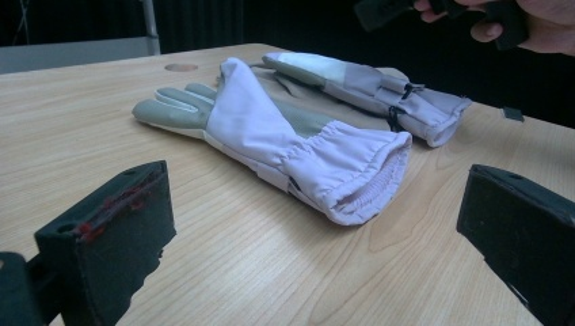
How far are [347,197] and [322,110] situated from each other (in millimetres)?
162

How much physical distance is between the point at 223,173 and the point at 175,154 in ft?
0.161

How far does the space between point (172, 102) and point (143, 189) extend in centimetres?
22.2

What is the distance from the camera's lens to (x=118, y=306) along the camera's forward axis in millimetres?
65

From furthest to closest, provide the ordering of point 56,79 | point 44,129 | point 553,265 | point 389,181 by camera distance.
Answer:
point 56,79 > point 44,129 > point 389,181 > point 553,265

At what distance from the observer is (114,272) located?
0.064 m

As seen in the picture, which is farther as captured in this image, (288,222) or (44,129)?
(44,129)

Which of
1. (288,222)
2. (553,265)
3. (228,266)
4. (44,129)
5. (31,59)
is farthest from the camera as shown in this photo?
(31,59)

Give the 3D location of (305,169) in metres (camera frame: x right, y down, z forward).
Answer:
(0.012, 0.004, 0.184)

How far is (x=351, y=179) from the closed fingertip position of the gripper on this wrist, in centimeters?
7.2

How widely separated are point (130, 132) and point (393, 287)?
24.6cm

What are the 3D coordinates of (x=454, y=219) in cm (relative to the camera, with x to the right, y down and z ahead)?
(11.6, 3.9, 20.0)

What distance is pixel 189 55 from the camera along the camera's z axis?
52.4cm

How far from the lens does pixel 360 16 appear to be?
26.3 cm

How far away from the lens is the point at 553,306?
0.204 ft

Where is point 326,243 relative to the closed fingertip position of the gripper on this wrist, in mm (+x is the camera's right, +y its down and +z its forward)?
(13, 41, 60)

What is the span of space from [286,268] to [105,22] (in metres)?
1.058

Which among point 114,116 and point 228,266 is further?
point 114,116

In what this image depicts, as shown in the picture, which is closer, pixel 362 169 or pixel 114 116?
pixel 362 169

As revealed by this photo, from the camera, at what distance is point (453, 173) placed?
0.829ft

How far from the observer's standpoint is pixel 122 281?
0.067m

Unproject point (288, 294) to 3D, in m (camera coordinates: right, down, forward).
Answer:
(0.001, 0.064, 0.142)

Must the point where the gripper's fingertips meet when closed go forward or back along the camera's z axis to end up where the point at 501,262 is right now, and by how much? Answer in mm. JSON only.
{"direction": "back", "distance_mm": 39}

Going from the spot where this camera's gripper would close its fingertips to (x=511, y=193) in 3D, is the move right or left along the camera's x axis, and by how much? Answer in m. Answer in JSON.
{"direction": "right", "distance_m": 0.044}

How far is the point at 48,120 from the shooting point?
0.273 metres

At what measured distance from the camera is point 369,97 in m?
0.307

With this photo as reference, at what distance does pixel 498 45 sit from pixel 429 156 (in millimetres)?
122
